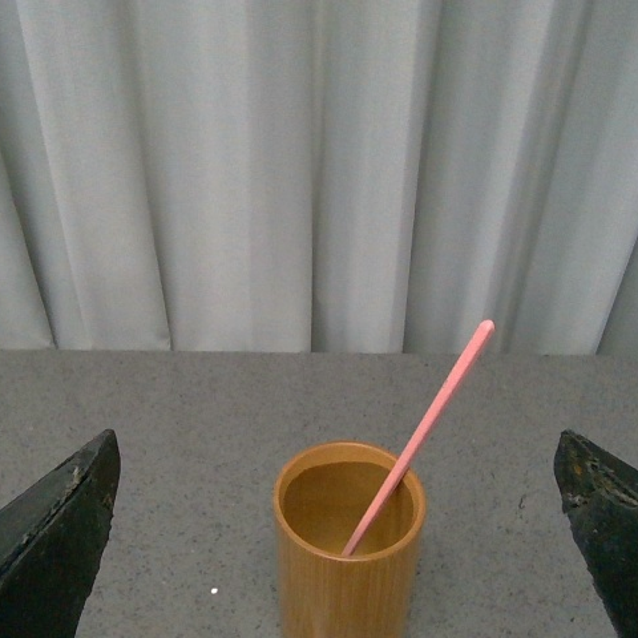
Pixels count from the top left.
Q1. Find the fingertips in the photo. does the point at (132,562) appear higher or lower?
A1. The point at (132,562) is lower in the photo.

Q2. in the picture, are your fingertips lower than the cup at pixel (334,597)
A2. No.

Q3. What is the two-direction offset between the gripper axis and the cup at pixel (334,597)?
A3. The in-plane displacement from the gripper axis to the cup at pixel (334,597) amounts to 1.8 cm to the right and 18.9 cm down.

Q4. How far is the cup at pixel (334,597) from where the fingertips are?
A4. The fingertips are 21.0 cm from the cup at pixel (334,597).

